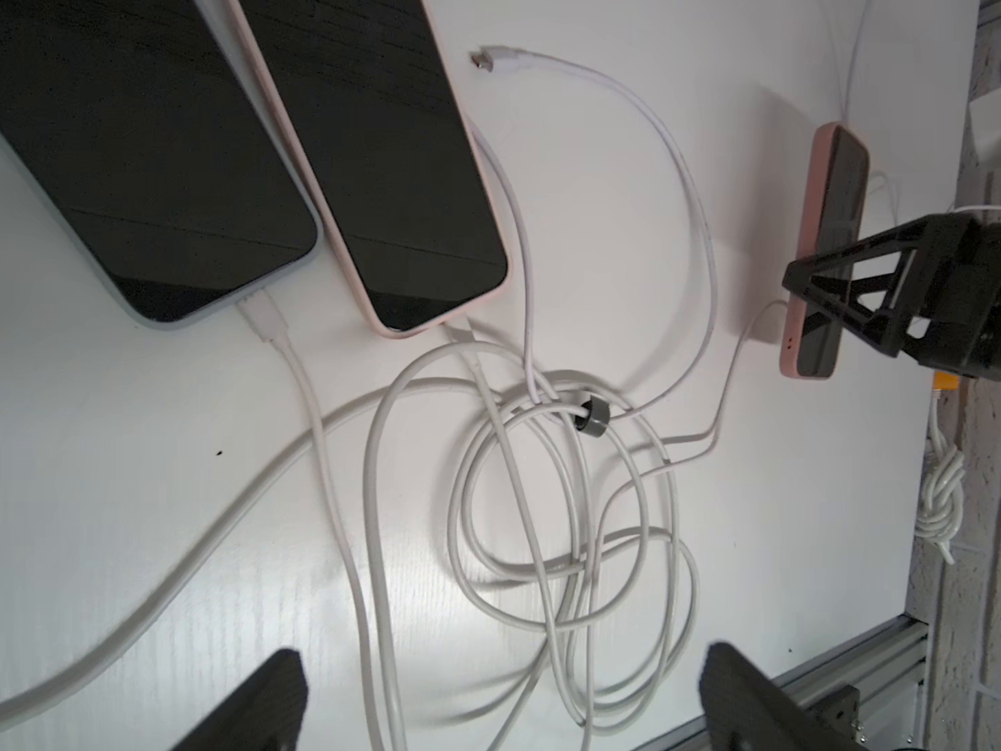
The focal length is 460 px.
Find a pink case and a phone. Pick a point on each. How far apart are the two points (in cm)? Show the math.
Pink case: pixel (241, 25), depth ≈ 16.6 cm
Phone: pixel (95, 70), depth ≈ 14.8 cm
Difference in the image plane ≈ 4.6 cm
Depth difference = 16.6 - 14.8 = 1.8 cm
Total distance = √(difference in the image plane² + depth difference²) = √(4.6² + 1.8²) = 4.9 cm
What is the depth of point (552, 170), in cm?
24.9
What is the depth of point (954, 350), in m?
0.233
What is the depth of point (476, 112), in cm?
22.5
